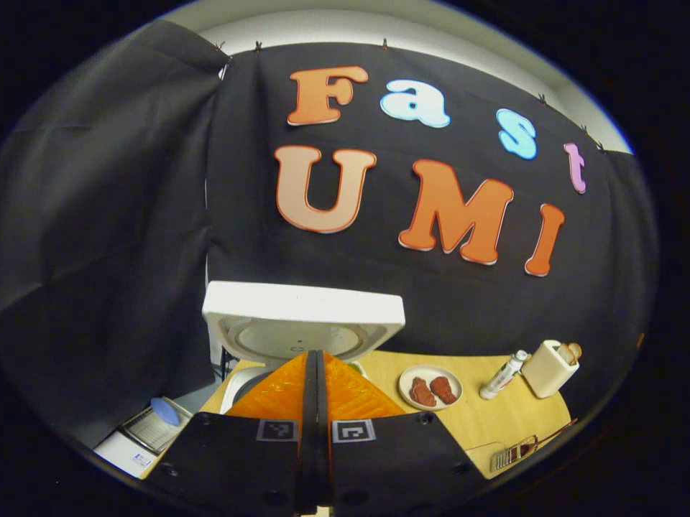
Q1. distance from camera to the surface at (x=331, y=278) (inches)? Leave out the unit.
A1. 30

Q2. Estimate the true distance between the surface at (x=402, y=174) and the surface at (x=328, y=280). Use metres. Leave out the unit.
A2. 0.46

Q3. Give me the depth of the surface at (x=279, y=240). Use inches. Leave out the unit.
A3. 31

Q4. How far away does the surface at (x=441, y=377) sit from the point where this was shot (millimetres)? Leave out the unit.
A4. 565

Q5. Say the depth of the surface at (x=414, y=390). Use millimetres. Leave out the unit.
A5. 511

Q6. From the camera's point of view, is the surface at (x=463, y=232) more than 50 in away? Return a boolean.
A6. false

